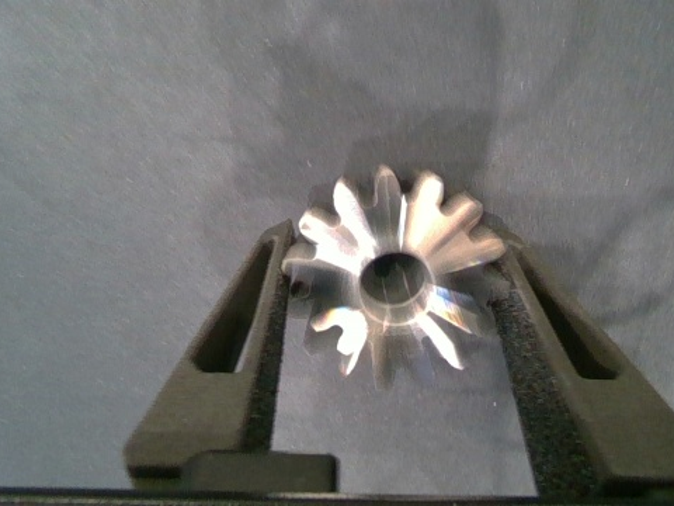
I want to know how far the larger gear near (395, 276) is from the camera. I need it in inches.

The camera is 4.5 inches from the larger gear near (395, 276).

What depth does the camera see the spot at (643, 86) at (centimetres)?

Close to 11.9 centimetres.

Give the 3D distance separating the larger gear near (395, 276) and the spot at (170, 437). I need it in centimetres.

Around 6.6 centimetres.

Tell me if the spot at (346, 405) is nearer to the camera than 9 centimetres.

No

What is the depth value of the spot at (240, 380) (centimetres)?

Looks like 7.5 centimetres.

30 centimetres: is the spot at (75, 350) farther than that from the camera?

No

